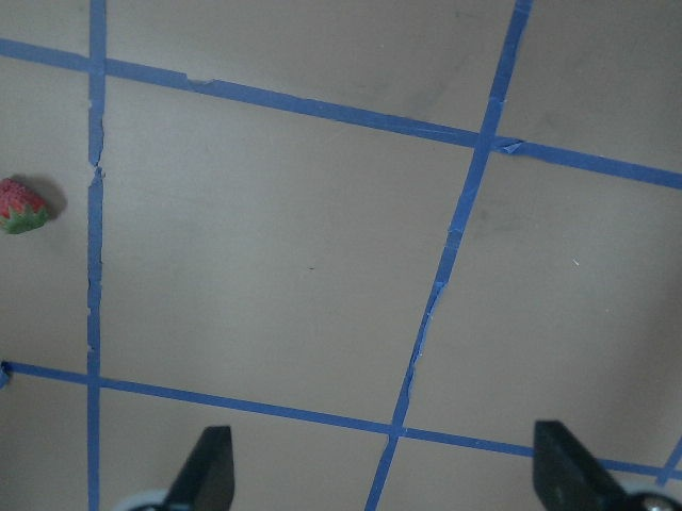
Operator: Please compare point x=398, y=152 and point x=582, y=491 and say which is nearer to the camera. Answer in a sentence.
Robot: Looking at point x=398, y=152 and point x=582, y=491, what sits nearer the lens is point x=582, y=491.
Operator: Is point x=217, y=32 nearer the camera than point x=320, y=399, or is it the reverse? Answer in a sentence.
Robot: Between point x=217, y=32 and point x=320, y=399, the one more in the foreground is point x=217, y=32.
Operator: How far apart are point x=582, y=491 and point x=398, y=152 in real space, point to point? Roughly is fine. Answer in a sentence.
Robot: From point x=582, y=491 to point x=398, y=152 it is 24 cm.
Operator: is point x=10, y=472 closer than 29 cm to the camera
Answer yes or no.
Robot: No.
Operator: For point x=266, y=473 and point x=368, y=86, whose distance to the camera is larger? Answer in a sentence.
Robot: Of point x=266, y=473 and point x=368, y=86, the camera is farther from point x=266, y=473.
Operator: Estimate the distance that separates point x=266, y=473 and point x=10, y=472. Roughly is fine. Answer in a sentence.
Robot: Going straight from point x=266, y=473 to point x=10, y=472 covers 22 cm.
